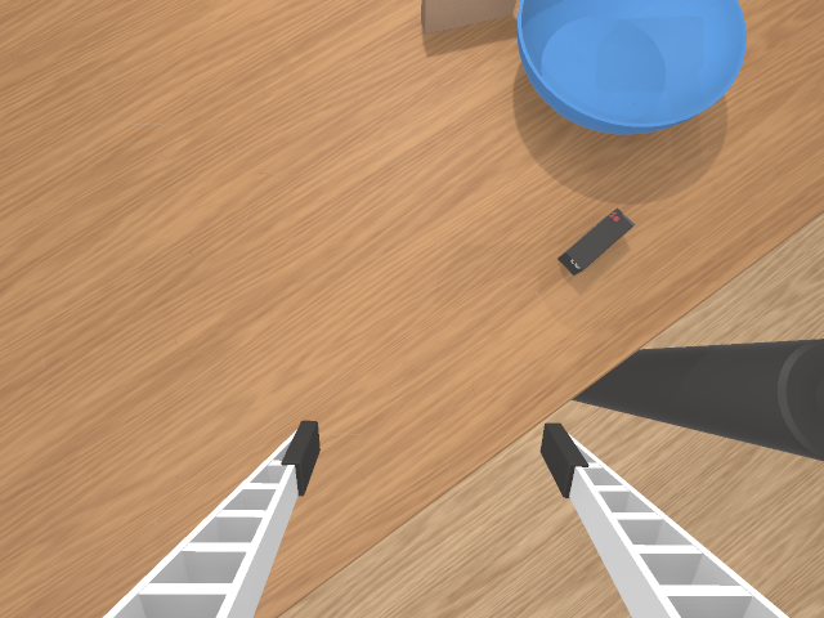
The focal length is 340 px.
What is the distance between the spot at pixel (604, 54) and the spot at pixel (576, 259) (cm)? 20
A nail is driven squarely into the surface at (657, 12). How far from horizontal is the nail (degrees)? 48
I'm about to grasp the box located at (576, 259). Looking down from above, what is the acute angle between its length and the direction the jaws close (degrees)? 41
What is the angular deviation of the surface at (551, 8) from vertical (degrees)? 46
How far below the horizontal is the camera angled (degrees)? 81
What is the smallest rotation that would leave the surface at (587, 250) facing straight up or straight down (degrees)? 0
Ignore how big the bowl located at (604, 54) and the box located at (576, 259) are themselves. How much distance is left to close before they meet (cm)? 5
